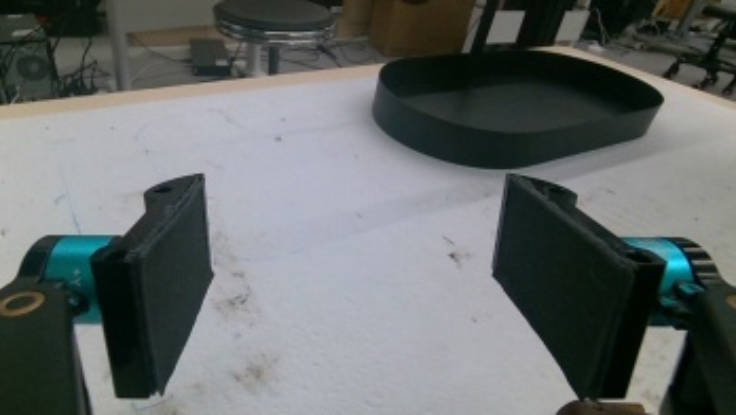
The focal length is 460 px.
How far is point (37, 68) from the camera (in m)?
1.409
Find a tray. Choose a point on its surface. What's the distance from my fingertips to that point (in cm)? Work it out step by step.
Where the fingertips would meet: at (352, 231), depth: about 11.4 cm
Tray: at (508, 109), depth: about 43.8 cm
Ahead = object depth - fingertip depth = 43.8 - 11.4 = 32.4 cm
Right of the fingertips: about 17.7 cm
Down from the fingertips: about -9.6 cm
Total distance = sqrt(ahead^2 + right^2 + down^2) = sqrt(32.4^2 + 17.7^2 + (-9.6)^2) = 38.1 cm
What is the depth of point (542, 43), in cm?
139.2
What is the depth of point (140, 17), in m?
1.699
